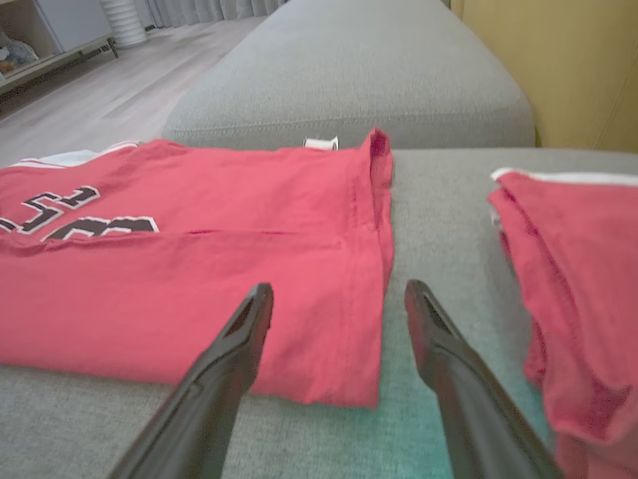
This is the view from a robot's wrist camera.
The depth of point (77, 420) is 5.0 inches.
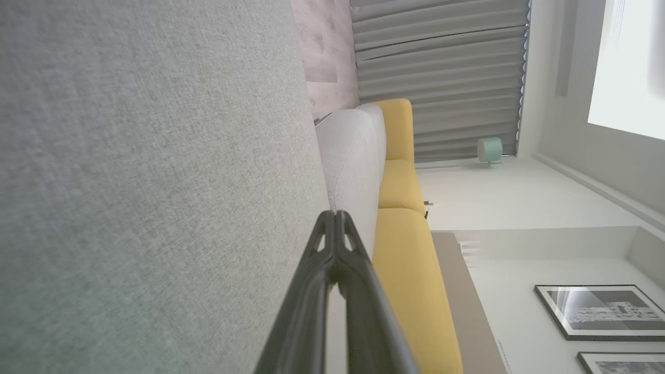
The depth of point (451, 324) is 36.3 inches.
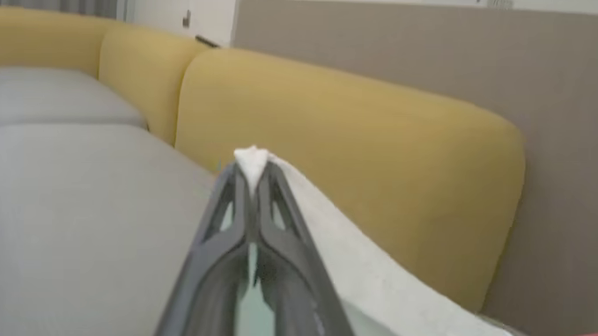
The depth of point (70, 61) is 92.2 inches.
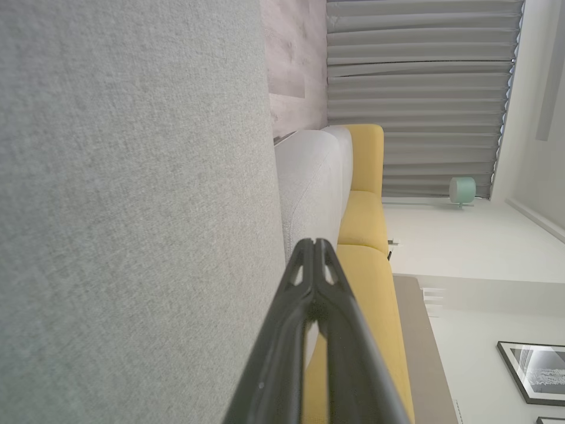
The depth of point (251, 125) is 11.6 inches.
